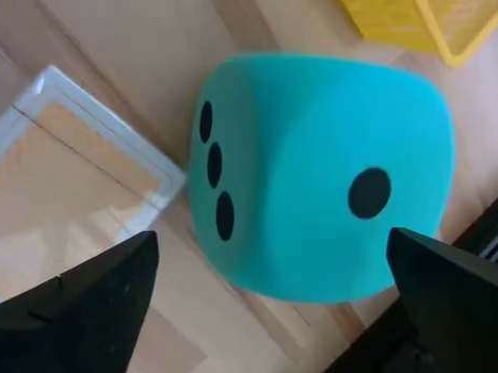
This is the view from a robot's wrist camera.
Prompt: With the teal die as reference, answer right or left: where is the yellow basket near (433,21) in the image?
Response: right

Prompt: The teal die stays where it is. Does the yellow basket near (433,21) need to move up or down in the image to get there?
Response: down

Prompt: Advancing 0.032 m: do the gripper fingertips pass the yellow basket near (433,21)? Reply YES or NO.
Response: NO

